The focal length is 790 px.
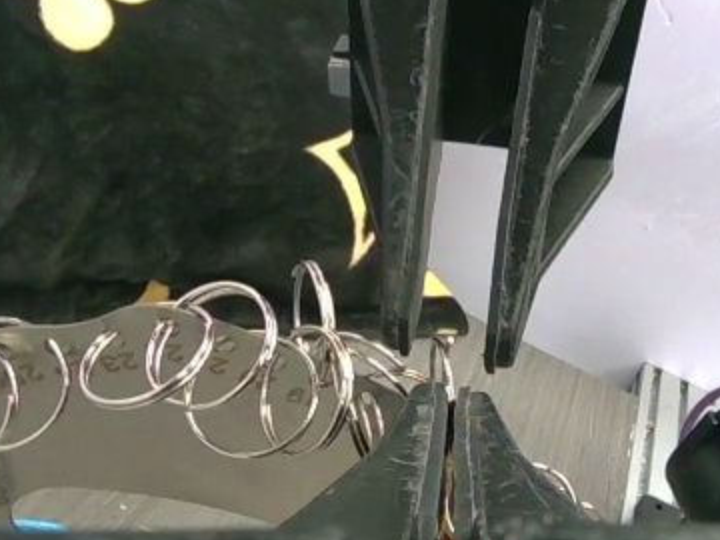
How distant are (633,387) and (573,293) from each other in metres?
0.112

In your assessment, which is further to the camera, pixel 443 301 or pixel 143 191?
pixel 443 301

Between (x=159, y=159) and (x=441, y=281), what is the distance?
368 mm

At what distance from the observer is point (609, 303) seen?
30.18 inches

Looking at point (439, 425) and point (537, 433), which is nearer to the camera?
point (439, 425)

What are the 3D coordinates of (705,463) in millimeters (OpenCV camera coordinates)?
(203, 114, 436)

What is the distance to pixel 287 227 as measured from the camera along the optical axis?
60.1cm

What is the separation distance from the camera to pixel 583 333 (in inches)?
31.07

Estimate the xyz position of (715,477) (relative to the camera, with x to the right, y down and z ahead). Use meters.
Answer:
(0.205, 0.120, 0.427)

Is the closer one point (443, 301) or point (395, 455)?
point (395, 455)

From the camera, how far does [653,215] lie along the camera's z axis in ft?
2.350

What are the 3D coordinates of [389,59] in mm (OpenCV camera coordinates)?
(6, -41, 156)

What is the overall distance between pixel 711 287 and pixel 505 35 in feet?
2.021

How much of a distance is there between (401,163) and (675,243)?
0.635 m

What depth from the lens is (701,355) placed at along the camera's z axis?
75.2 cm

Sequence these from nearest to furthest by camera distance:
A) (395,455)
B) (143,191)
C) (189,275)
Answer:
(395,455) → (143,191) → (189,275)

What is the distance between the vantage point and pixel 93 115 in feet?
1.621

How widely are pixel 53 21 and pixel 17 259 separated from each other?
0.478ft

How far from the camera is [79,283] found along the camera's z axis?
0.568m

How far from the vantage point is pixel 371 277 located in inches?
26.09

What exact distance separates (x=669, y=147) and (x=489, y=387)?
0.271m

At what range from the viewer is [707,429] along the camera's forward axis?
445 mm

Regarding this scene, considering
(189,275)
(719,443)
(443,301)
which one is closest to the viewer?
(719,443)
